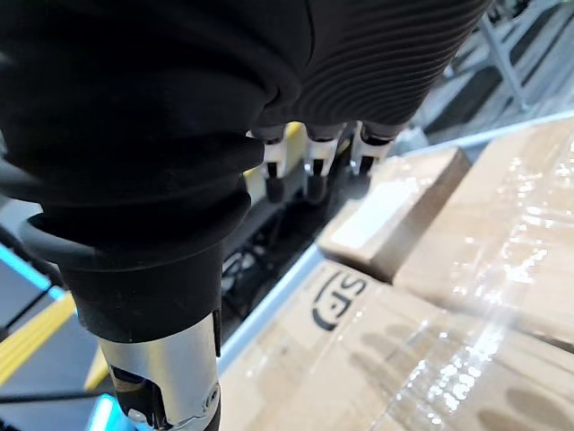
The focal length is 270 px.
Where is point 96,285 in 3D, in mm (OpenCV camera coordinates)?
(-42, 14, 62)

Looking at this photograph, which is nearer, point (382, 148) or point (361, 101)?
point (361, 101)

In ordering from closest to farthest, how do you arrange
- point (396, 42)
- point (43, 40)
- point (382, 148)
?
point (43, 40) → point (396, 42) → point (382, 148)

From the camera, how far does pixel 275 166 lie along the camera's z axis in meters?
0.147

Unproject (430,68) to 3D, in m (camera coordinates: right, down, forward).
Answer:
(0.038, -0.040, 0.069)

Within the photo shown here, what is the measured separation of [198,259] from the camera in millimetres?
68

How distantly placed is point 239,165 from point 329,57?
0.109 ft

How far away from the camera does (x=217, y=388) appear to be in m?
0.098

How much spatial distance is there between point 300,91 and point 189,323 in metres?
0.068

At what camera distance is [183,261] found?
0.064 metres

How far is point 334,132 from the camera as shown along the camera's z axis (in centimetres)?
12.6

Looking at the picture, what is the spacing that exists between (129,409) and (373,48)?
11.6 centimetres

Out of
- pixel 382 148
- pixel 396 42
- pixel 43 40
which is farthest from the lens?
pixel 382 148

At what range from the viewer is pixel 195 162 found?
5.2cm

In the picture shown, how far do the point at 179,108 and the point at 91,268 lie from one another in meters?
0.038

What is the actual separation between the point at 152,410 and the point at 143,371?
0.052 feet

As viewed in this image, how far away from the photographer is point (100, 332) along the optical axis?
0.228ft

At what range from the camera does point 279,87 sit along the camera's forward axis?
0.062 meters

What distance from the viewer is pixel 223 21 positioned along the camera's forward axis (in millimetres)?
46

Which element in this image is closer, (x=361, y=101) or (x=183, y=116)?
(x=183, y=116)

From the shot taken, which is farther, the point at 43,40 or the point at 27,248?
the point at 27,248

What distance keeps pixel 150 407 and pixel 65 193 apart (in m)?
0.067

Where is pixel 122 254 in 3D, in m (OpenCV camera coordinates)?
(-0.032, 0.006, 0.055)
